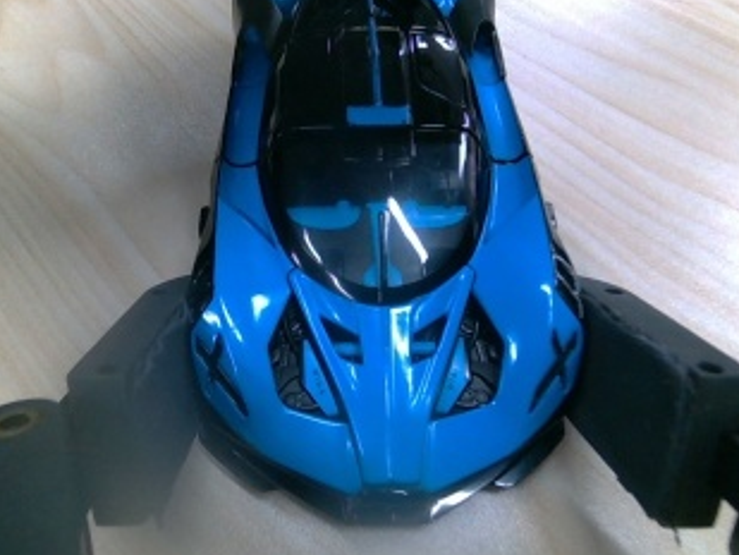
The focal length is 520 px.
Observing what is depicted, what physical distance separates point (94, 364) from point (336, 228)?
0.130ft

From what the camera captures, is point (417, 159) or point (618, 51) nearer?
point (417, 159)

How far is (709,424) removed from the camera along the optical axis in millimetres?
65

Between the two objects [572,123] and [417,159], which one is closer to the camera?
[417,159]

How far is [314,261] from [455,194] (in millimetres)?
25

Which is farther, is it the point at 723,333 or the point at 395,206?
the point at 723,333

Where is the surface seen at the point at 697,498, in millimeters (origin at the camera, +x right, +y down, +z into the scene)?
(41, 28, 68)

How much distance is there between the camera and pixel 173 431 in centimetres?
7.4

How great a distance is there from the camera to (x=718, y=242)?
0.420 ft

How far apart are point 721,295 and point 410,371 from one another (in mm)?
86

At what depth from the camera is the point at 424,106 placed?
3.43 inches

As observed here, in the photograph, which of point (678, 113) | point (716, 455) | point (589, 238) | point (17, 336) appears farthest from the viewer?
point (678, 113)

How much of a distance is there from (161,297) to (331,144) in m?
0.037

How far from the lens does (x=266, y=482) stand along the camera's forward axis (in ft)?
0.270

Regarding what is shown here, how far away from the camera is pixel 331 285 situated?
0.260 feet

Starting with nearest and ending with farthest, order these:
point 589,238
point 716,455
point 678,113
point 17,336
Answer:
point 716,455 < point 17,336 < point 589,238 < point 678,113

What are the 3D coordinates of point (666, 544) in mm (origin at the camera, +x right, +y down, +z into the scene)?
(49, 45, 90)

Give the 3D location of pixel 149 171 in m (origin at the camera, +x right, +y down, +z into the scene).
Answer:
(-0.057, -0.027, 0.130)

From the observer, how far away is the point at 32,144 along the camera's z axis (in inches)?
5.25

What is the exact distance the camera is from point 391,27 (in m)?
0.093

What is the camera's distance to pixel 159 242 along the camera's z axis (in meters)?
0.120

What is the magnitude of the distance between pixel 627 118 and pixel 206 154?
4.53 inches

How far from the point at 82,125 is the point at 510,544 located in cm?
14.3
